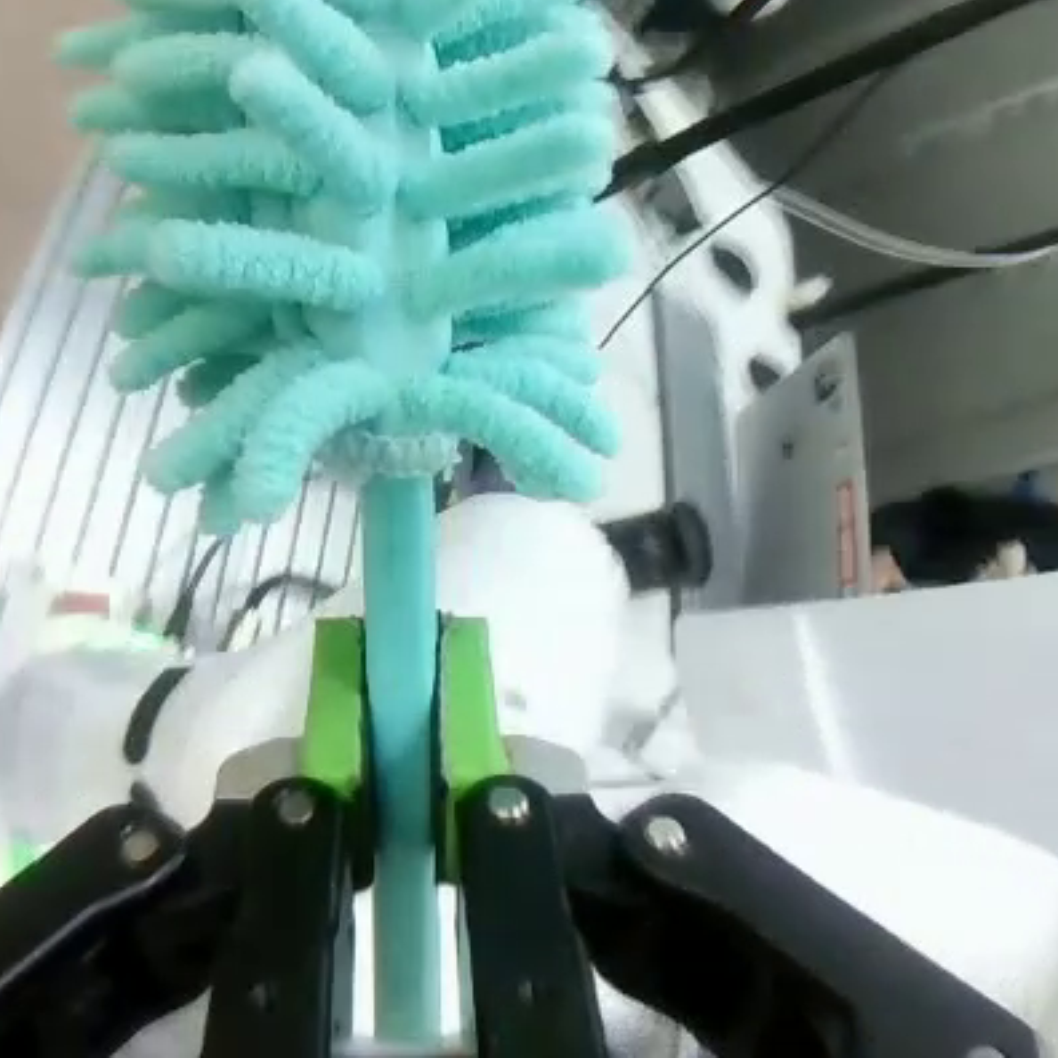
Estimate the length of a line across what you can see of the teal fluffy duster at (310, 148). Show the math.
True span ≈ 5.9 cm
Opposite edges: (105, 158), (612, 134)
Apparent span = √((612 - 105)² + (158 - 134)²) = 508 px
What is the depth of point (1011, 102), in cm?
258.7
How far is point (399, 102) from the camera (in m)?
0.107
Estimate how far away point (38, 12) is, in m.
0.576
